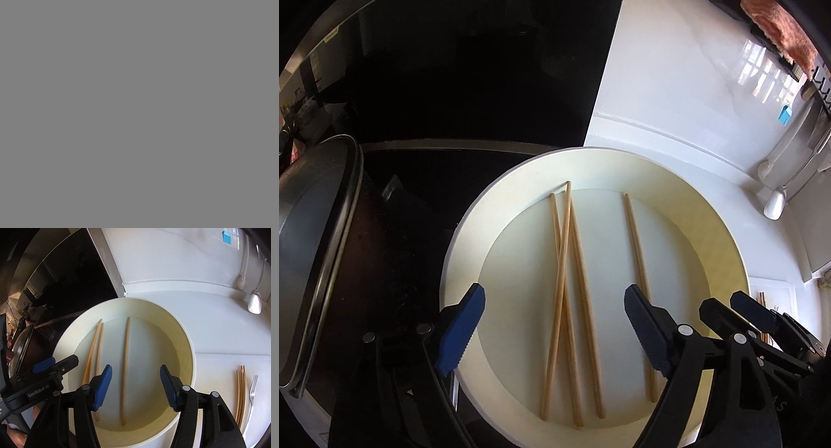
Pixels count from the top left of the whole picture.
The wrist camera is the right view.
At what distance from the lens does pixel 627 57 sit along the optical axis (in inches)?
8.89

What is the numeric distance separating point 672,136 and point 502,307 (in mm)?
403

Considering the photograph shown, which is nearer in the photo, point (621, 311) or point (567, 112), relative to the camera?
point (621, 311)

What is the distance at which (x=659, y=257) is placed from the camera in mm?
218

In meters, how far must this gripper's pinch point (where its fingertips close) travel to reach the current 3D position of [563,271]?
0.060

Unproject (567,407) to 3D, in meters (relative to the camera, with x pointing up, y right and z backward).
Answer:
(-0.151, 0.011, -0.134)

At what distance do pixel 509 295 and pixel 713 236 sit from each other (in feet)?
0.773

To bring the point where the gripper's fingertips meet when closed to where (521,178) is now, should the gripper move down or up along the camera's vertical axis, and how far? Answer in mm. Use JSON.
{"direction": "up", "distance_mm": 83}

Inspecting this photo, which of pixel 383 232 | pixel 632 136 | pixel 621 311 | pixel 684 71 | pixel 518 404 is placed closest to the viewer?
pixel 383 232

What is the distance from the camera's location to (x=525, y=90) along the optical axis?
225mm

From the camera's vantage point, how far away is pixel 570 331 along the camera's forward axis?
0.167 metres

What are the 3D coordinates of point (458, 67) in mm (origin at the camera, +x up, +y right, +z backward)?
(210, -125, -190)

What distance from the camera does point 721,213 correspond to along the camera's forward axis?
0.306 m

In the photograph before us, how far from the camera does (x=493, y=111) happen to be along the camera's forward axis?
0.255 m

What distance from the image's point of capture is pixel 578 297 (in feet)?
0.611

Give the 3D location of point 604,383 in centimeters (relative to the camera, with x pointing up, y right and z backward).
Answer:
(-13.5, 4.4, -14.8)

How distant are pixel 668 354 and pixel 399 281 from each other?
15.3 centimetres

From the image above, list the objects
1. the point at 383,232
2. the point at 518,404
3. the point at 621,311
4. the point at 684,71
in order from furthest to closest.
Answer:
1. the point at 684,71
2. the point at 621,311
3. the point at 518,404
4. the point at 383,232

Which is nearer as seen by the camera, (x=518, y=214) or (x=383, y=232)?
(x=383, y=232)

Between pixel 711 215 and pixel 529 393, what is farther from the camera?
pixel 711 215

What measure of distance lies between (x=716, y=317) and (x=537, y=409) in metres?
0.155

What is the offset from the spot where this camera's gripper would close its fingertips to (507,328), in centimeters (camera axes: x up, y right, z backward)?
(-4.9, -4.0, -3.4)

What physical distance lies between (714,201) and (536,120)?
351mm

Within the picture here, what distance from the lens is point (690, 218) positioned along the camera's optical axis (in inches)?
8.75

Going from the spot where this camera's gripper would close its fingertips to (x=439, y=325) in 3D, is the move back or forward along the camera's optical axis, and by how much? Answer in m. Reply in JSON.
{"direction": "back", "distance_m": 0.060}

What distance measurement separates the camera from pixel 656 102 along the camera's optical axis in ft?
0.927

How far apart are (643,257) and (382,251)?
0.767 ft
